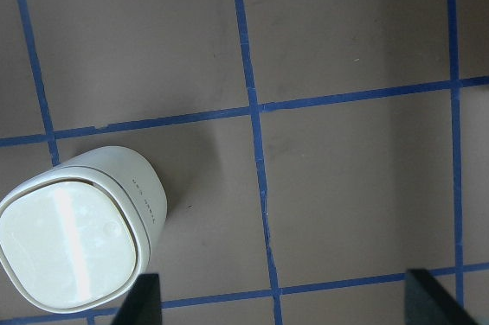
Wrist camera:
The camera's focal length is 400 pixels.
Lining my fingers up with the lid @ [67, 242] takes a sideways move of 175 mm left.
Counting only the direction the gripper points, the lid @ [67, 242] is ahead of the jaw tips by 192 mm.
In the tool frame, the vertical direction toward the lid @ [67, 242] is down.
